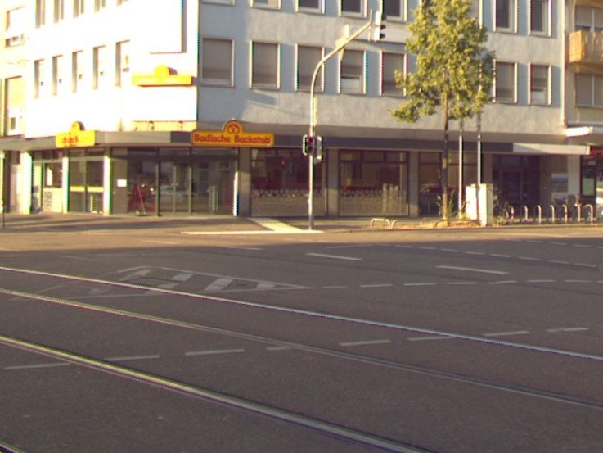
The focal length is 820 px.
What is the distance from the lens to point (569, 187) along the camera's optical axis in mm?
35936

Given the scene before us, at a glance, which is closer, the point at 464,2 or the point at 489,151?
the point at 464,2

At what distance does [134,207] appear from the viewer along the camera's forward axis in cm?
3774

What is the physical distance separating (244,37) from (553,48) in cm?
1418

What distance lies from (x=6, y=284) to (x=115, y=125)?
20.5m

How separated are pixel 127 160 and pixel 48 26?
819cm

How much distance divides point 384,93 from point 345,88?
1712 mm

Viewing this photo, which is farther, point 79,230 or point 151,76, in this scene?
point 151,76

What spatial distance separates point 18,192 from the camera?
39.9 meters

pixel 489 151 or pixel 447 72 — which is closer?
pixel 447 72

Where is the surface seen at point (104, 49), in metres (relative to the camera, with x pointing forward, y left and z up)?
(32.95, 7.70, 6.82)

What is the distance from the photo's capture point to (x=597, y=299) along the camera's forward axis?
36.0 feet

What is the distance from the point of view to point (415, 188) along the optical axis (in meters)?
33.6

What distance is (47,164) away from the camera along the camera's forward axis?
3741cm

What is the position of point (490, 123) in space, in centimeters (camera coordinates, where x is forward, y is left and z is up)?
(3459, -823, 432)

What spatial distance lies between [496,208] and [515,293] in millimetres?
18971

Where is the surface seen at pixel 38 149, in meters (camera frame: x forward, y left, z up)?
(33.43, 10.21, 2.99)

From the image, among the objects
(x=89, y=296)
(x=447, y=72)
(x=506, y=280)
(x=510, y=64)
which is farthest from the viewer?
(x=510, y=64)

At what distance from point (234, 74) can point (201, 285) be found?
65.0 ft

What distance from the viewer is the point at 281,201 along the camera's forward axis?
105ft

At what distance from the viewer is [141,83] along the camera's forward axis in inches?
1218

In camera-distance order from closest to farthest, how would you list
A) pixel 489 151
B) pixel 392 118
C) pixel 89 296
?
pixel 89 296 → pixel 392 118 → pixel 489 151

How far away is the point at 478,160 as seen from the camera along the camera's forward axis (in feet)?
103
